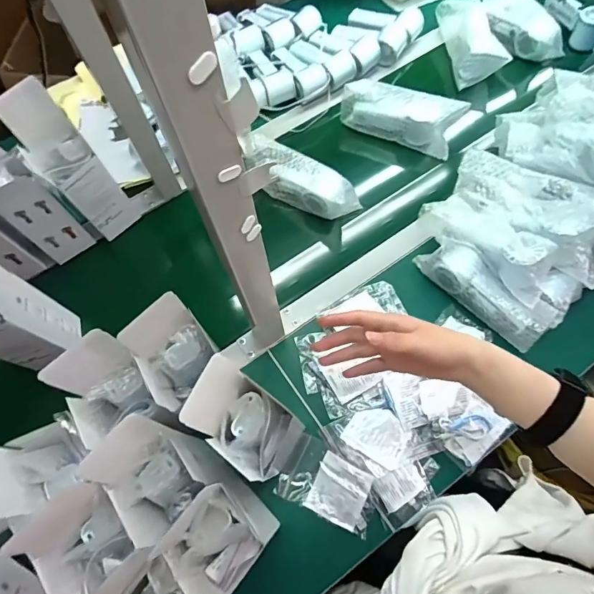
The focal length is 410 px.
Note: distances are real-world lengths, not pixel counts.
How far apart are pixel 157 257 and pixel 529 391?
706mm

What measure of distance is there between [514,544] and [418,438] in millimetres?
160

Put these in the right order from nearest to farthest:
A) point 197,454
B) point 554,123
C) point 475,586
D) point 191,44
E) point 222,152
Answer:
point 191,44 < point 222,152 < point 475,586 < point 197,454 < point 554,123

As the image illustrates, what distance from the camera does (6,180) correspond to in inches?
21.81

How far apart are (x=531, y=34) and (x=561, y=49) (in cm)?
7.3

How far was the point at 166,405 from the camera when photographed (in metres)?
0.424

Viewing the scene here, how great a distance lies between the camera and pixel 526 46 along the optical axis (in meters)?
0.830

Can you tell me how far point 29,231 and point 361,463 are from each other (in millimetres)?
591

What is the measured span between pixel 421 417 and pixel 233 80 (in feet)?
2.416

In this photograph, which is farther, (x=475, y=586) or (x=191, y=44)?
(x=475, y=586)

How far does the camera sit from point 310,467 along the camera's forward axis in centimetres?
55.1

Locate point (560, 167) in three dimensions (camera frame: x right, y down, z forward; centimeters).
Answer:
(41.0, -20.1, 63.3)

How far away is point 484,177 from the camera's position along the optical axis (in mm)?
666

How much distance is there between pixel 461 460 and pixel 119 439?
43.2 cm

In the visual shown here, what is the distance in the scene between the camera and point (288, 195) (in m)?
0.717

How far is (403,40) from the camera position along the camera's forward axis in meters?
0.818

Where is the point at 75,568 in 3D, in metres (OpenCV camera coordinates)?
(-0.206, 0.253, 0.375)

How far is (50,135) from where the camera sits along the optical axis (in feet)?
1.881

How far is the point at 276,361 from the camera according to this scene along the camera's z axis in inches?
24.29

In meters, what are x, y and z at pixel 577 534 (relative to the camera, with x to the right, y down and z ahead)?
(0.281, 0.239, 0.406)

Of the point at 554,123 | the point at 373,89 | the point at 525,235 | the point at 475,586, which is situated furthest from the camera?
the point at 373,89

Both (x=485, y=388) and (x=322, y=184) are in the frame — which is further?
(x=322, y=184)

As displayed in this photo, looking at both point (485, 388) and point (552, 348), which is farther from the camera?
point (552, 348)
